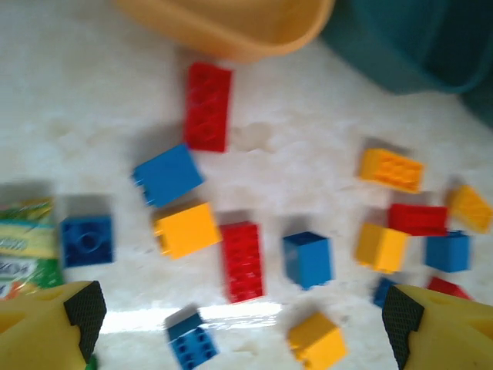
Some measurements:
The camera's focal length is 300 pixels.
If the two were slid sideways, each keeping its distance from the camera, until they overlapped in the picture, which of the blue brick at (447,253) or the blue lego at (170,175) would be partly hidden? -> the blue brick
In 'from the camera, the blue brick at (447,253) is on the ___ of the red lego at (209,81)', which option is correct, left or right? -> right
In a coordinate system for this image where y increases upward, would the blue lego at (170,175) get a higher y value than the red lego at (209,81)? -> no
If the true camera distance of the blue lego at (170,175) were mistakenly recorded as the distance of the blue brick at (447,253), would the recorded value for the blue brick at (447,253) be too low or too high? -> too low
